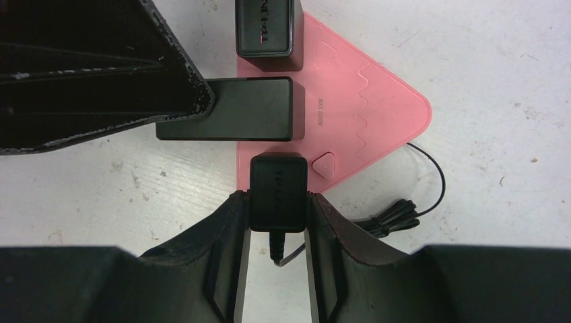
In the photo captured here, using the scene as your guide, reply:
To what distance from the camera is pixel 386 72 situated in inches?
6.56

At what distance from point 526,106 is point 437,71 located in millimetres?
75

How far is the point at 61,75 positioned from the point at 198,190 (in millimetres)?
143

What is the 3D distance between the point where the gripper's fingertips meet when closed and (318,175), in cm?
3.9

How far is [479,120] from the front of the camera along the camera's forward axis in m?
0.217

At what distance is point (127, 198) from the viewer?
0.214 m

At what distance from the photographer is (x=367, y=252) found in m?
0.072

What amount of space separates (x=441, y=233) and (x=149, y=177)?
22.7cm

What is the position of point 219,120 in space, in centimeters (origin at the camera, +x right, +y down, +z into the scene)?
(-3.0, -1.9, 13.8)

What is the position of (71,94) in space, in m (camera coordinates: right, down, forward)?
(-0.064, -0.020, 0.087)

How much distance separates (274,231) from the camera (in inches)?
5.17

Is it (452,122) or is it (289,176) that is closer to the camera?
(289,176)

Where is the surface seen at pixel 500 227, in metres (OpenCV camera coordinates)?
(0.172, 0.052, 0.229)

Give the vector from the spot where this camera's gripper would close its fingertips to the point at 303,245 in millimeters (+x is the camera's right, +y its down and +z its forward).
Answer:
(18, 46, 73)

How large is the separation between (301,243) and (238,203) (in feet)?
0.387

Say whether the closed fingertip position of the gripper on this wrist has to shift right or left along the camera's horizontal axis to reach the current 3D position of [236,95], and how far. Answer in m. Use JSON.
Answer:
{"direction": "left", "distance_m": 0.019}

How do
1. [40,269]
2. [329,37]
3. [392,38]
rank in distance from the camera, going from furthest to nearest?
[392,38], [329,37], [40,269]

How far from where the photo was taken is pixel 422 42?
209 millimetres

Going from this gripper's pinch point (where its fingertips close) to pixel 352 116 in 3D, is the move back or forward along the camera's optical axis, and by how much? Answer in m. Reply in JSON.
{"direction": "forward", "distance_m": 0.022}

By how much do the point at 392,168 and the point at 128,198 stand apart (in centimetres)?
19.8

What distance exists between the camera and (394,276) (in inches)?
1.67

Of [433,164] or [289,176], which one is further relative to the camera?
[433,164]

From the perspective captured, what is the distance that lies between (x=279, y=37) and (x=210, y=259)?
0.317 feet

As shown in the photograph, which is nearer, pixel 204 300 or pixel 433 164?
pixel 204 300

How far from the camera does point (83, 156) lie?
0.686 ft

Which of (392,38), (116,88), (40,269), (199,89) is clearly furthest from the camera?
(392,38)

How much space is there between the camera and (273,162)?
0.131 m
